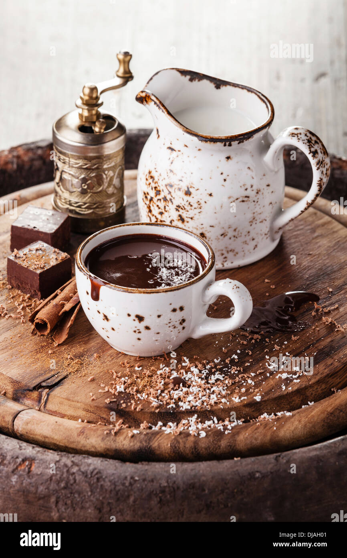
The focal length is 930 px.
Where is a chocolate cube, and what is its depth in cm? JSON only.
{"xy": [38, 269], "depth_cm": 60.0}
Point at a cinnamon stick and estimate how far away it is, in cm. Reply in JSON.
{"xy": [57, 312], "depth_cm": 58.4}
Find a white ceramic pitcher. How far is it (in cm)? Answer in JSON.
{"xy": [220, 165], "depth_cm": 60.8}
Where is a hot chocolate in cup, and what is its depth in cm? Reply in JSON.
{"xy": [152, 288], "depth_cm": 54.7}
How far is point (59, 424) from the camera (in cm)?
52.6
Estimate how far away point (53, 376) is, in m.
0.552
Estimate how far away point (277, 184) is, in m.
0.636
